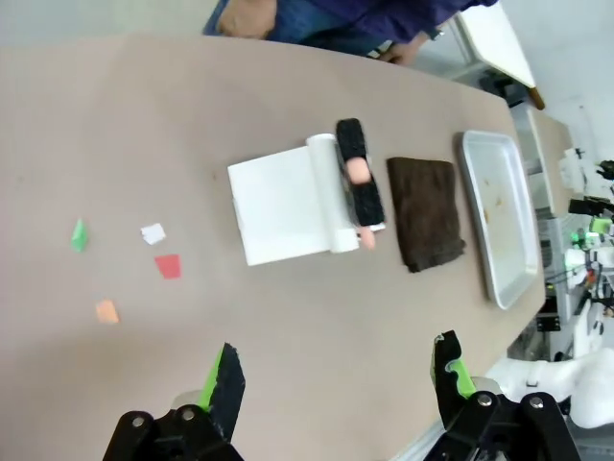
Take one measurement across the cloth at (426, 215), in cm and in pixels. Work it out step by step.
True size ≈ 16.4 cm
Opposite edges: (419, 160), (434, 265)
Size in pixels = √((434 − 419)² + (265 − 160)²) = 106 px
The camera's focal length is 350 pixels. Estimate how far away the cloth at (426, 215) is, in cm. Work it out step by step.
Distance = focal length × true size / size in pixels = 350 × 16.4 / 106 = 54.2 cm
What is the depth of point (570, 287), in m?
1.57
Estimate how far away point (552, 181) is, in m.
1.61
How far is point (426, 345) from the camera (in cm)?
49.6
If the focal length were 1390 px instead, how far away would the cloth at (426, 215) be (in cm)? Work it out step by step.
Distance = focal length × true size / size in pixels = 1390 × 16.4 / 106 = 215.1 cm
